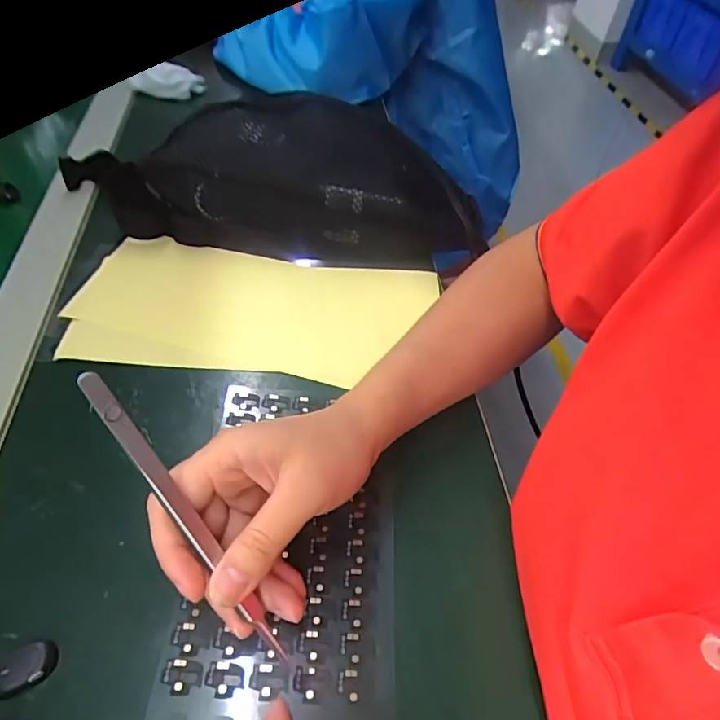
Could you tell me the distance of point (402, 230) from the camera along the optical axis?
438 mm

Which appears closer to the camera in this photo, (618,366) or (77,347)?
(618,366)

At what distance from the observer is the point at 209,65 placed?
71.5cm

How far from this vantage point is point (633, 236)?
241 millimetres

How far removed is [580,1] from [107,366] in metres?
2.637

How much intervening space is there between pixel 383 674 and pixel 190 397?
201mm

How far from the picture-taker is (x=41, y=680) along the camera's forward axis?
239mm

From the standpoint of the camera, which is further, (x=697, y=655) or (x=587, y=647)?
(x=587, y=647)

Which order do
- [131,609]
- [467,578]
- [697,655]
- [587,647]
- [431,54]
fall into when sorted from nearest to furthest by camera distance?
[697,655]
[587,647]
[131,609]
[467,578]
[431,54]

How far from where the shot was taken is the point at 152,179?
0.439 m

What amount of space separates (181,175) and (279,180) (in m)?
0.082

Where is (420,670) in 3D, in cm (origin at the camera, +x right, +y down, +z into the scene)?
(2.9, 15.0, 25.3)

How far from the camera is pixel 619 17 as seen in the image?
227.3cm

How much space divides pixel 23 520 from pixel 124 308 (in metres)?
0.171

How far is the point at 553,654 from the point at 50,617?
0.238 m

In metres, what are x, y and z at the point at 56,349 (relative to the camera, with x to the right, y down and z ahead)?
(-0.212, -0.007, 0.367)

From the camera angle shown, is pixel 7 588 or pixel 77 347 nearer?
pixel 7 588

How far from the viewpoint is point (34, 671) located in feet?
0.782

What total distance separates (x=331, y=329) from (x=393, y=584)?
8.98 inches

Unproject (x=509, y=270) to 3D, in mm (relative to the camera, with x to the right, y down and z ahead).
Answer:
(101, -61, 354)

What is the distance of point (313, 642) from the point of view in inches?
10.13

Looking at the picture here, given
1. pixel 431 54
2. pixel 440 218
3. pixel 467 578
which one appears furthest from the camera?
pixel 431 54

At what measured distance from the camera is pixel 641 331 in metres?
0.218
